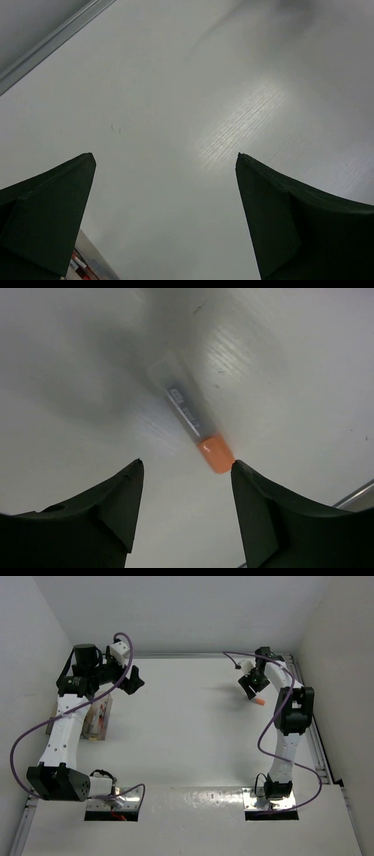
The lateral correction needed for the containers located at x=81, y=264 is to the left.
